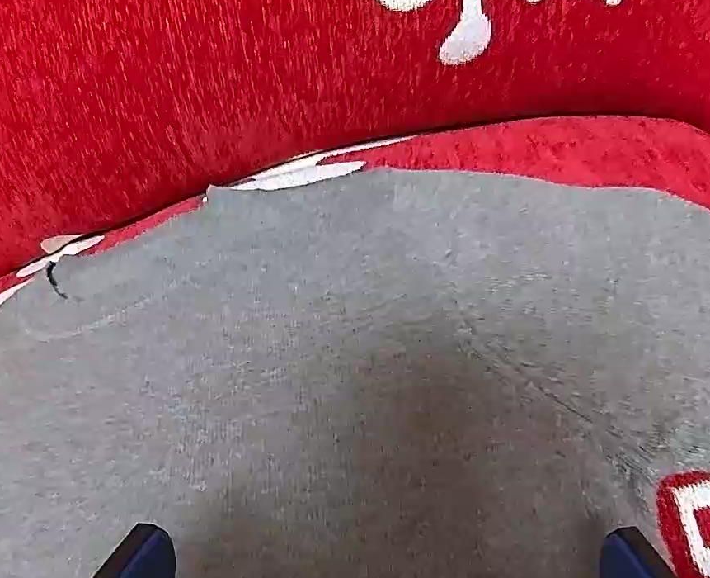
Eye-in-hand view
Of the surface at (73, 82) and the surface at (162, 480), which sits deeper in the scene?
surface at (73, 82)

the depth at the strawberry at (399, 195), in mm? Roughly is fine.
No strawberry visible

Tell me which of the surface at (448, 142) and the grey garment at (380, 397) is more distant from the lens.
surface at (448, 142)

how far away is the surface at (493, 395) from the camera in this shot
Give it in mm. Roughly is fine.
153

